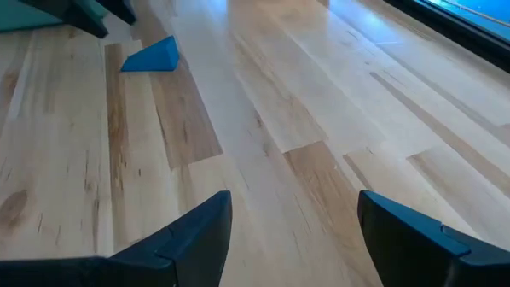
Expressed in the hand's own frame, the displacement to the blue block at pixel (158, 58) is 5.3 in left, 1.9 in up and 8.7 in forward.
